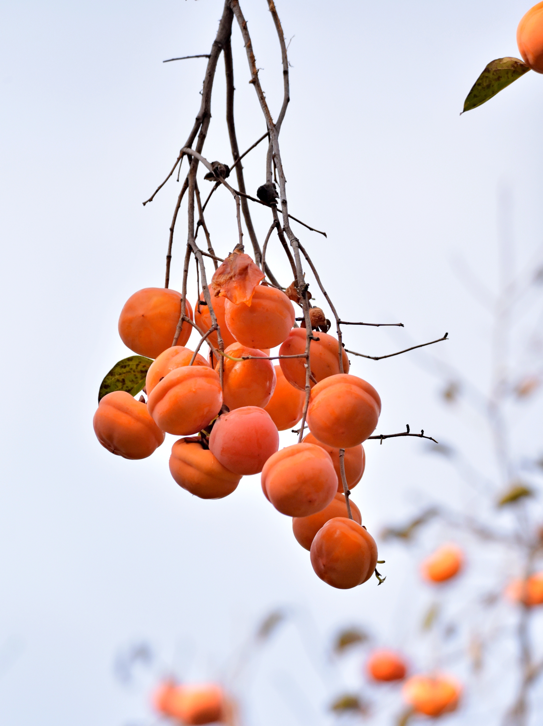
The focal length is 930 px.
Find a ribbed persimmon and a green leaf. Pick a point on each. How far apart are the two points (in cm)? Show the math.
Ribbed persimmon: at (299, 480), depth ~ 68.8 cm
Green leaf: at (494, 81), depth ~ 85.7 cm
Difference across the image ~ 39.3 cm
Depth difference = 85.7 - 68.8 = 16.9 cm
Total distance = sqrt(difference across the image**2 + depth difference**2) = sqrt(39.3**2 + 16.9**2) = 42.8 cm
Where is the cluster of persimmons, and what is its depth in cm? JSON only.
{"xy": [250, 410], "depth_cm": 72.5}
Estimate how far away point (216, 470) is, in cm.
73.2
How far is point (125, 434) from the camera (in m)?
0.780
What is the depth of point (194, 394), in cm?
71.9
